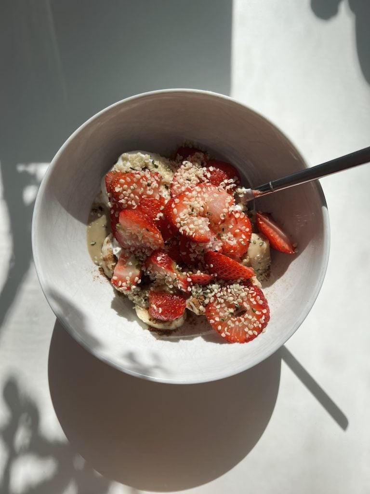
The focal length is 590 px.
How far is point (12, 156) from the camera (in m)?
0.378
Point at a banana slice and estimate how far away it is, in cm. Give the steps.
Pixel: (157, 323)
Edge pixels: (136, 314), (182, 325)
Span in pixels = √((182 − 136)² + (325 − 314)²) = 47 px
Real span ≈ 2.7 cm
Distance = focal length × real span ÷ span in pixels = 590 × 2.7 ÷ 47 = 33.9 cm
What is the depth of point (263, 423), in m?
0.365
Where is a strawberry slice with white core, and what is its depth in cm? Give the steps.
Pixel: (200, 211)
Edge pixels: (175, 226), (227, 193)
Span in pixels = √((227 − 175)² + (226 − 193)²) = 62 px
Real span ≈ 3.5 cm
Distance = focal length × real span ÷ span in pixels = 590 × 3.5 ÷ 62 = 33.3 cm
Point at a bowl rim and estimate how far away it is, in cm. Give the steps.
Pixel: (60, 312)
Edge pixels: (33, 219), (327, 261)
Span in pixels = √((327 − 33)² + (261 − 219)²) = 297 px
Real span ≈ 15.9 cm
Distance = focal length × real span ÷ span in pixels = 590 × 15.9 ÷ 297 = 31.6 cm
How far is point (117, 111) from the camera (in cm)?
32.4
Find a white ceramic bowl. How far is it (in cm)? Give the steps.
Pixel: (116, 311)
Edge pixels: (74, 336), (276, 129)
Span in pixels = √((276 − 74)² + (336 − 129)²) = 289 px
Real span ≈ 16.4 cm
Distance = focal length × real span ÷ span in pixels = 590 × 16.4 ÷ 289 = 33.5 cm
